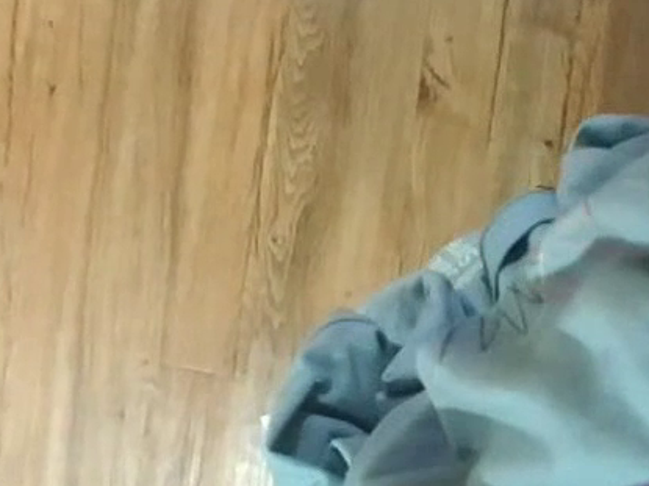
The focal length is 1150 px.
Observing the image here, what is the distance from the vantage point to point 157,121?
4.890 ft

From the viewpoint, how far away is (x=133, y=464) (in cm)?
150.4

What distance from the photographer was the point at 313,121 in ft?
4.590

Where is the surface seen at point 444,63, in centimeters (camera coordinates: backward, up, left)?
(-132.9, 20.4, -13.9)

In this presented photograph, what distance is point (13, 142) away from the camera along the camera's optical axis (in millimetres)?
1579

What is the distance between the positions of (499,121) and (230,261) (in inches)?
14.92

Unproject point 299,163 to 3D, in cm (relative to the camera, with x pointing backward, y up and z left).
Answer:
(-140.7, 9.3, 2.5)

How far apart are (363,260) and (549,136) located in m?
0.266

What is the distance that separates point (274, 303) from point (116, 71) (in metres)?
0.354

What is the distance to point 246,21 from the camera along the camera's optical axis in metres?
1.440

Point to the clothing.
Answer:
(560,371)

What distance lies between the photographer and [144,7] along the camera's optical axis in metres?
1.498

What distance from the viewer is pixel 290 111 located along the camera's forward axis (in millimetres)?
1413

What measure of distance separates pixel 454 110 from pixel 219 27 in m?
0.317

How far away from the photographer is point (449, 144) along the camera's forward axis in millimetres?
1324
